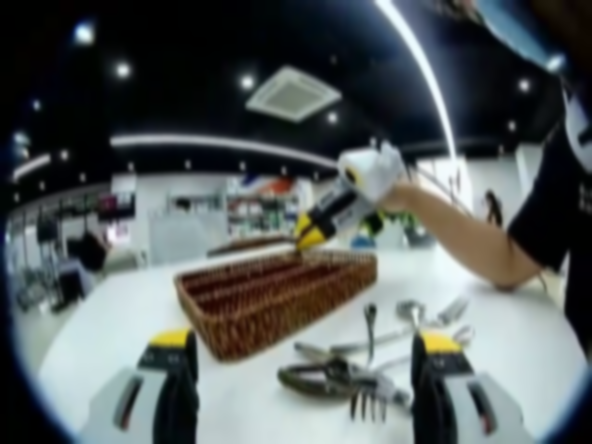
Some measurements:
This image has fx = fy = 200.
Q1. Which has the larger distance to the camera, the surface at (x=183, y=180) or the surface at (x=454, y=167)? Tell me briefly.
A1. The surface at (x=183, y=180), by depth.

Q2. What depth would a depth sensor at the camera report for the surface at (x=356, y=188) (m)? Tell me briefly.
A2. That's 0.26 metres.

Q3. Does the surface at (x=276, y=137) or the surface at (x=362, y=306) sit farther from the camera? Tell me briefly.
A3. That's the surface at (x=276, y=137).

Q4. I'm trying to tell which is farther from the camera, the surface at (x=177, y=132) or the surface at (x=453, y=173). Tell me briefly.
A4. Looks like the surface at (x=453, y=173).

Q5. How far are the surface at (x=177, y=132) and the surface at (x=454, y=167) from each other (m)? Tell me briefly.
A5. Around 5.92 metres, point to point.

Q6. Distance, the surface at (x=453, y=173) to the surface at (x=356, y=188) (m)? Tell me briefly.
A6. It comes to 4.93 metres.

